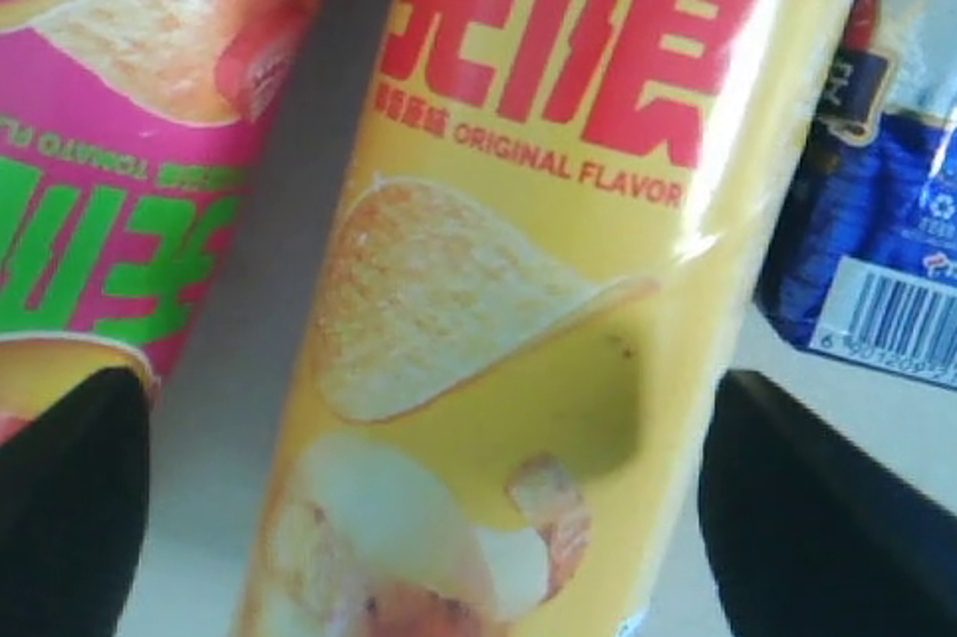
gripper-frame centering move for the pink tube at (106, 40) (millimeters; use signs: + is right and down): [-43, -43]
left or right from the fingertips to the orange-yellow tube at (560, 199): right
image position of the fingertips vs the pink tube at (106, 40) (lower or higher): lower
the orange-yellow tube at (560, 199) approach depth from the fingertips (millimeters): 14
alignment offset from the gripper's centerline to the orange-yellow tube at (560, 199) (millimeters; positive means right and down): [16, -26]
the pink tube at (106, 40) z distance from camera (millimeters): 130
